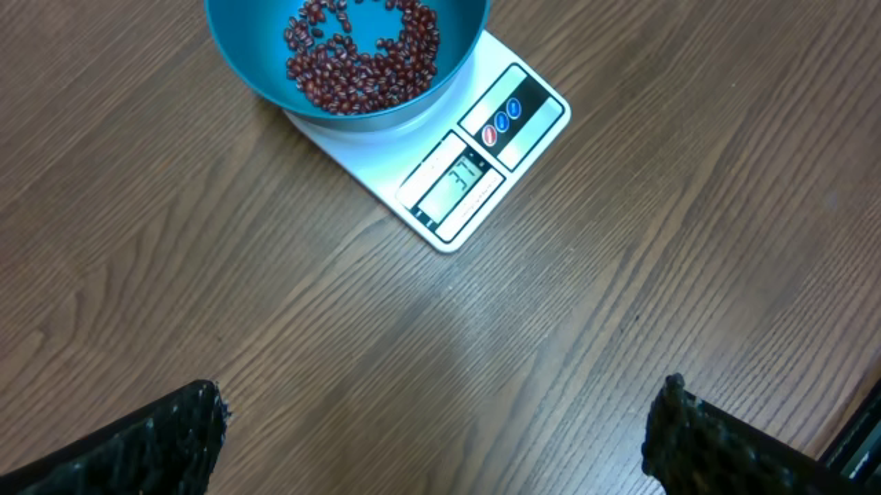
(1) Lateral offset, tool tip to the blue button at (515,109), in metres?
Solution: Right: 0.056 m.
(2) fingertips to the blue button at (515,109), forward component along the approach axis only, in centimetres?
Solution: ~28.1 cm.
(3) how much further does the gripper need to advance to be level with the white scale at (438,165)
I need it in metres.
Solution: ~0.253 m.
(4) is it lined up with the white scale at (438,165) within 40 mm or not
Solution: Yep.
